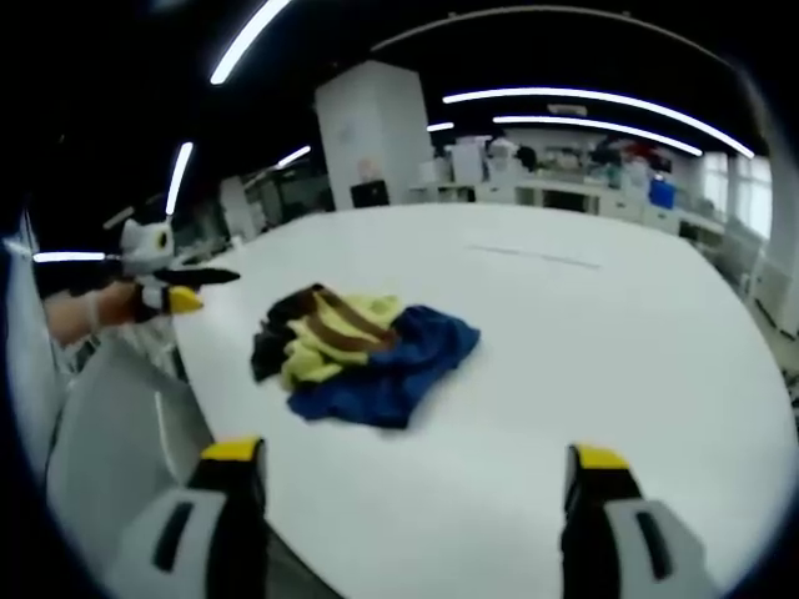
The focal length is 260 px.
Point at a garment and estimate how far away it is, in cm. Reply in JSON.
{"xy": [378, 392], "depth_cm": 22.9}
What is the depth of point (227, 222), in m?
4.328
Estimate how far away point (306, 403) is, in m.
0.239
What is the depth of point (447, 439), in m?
0.192
